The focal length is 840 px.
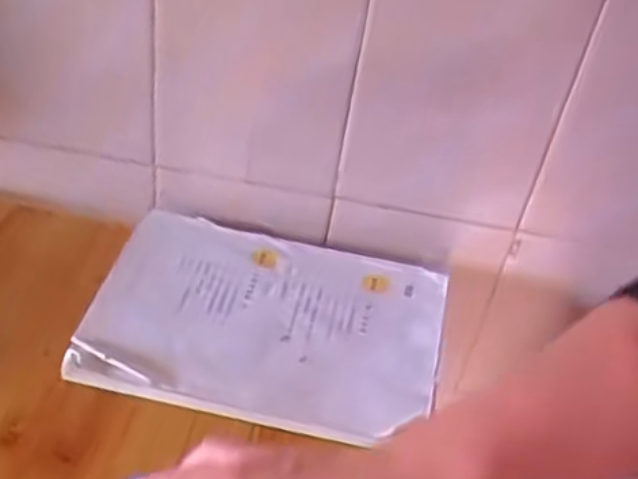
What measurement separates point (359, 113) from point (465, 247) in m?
0.142

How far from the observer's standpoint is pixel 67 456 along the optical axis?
20.87 inches

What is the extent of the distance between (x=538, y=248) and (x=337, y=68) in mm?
220

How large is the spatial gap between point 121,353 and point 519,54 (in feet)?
1.137

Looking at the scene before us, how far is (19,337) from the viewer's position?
608 millimetres

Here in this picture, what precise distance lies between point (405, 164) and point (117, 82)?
236 millimetres

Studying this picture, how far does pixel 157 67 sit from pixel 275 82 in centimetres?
9.7

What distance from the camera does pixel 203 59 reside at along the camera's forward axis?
65.9 cm

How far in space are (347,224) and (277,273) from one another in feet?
0.259

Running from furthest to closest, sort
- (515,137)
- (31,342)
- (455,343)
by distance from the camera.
(455,343) > (515,137) > (31,342)

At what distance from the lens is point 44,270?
65.4 centimetres

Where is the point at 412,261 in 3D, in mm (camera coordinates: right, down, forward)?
(76, 19, 705)

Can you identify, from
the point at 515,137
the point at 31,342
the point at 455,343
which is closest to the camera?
the point at 31,342

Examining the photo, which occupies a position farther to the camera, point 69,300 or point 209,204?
point 209,204

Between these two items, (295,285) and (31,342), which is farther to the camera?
(295,285)

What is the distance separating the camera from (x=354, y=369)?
608 mm

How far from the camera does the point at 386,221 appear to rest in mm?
708

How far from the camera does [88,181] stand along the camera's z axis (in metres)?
0.715

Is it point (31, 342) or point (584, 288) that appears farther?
point (584, 288)

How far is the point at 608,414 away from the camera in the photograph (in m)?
0.308

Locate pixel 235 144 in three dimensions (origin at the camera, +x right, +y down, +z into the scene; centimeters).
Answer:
(-6.9, -7.6, 69.8)

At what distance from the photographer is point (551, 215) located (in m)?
0.688

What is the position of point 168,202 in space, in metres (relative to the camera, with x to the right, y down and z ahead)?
(-0.129, -0.031, 0.723)
